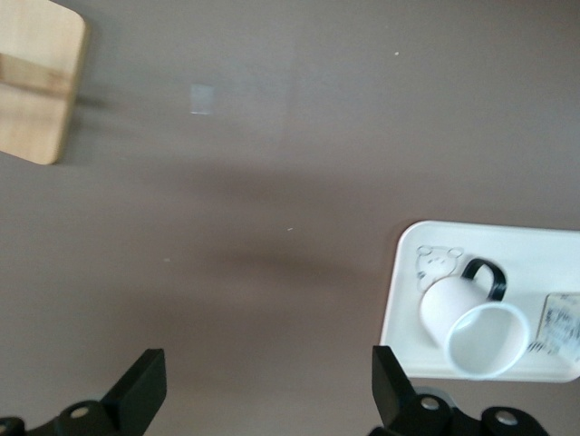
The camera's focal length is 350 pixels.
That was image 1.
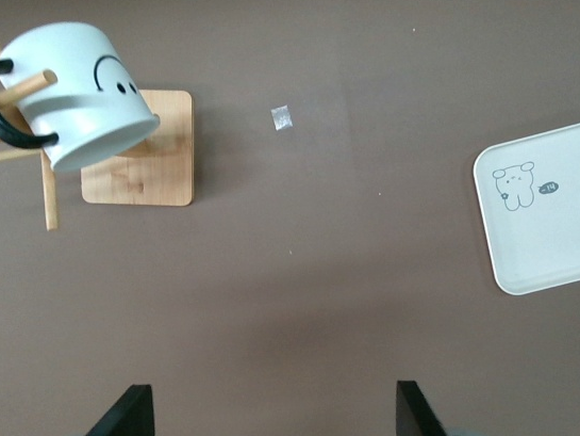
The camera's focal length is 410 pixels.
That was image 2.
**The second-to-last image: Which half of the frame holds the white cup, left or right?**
Right

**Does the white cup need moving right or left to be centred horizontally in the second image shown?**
Right

